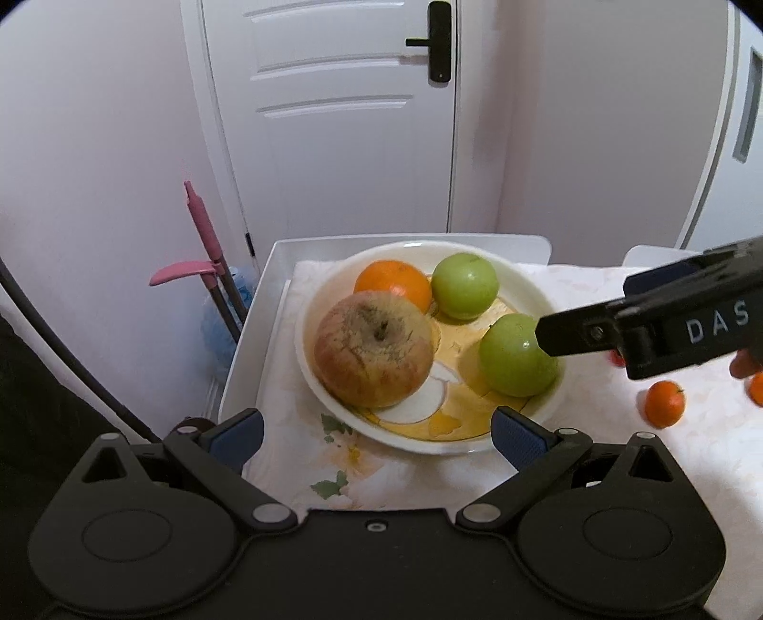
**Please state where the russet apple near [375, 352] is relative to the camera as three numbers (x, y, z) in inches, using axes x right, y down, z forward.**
(0.0, 0.5, 7.5)

